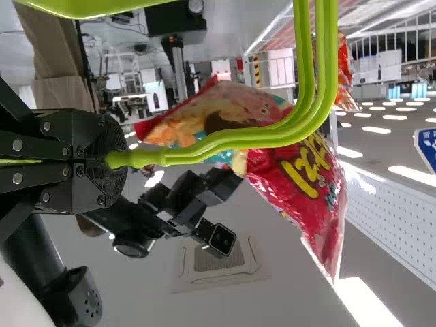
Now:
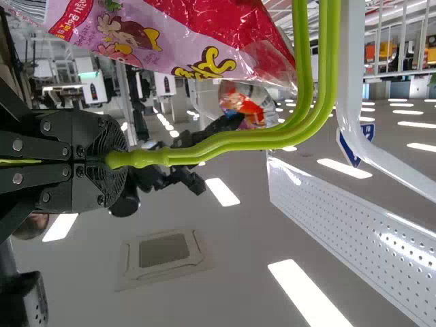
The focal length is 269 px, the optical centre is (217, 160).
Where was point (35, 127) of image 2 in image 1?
on the gripper
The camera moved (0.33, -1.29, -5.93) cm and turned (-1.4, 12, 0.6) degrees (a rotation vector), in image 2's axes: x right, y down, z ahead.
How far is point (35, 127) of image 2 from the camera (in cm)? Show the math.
In image 1: it moves with the camera, so can't triangulate
Estimated depth ≈ 13.8 cm
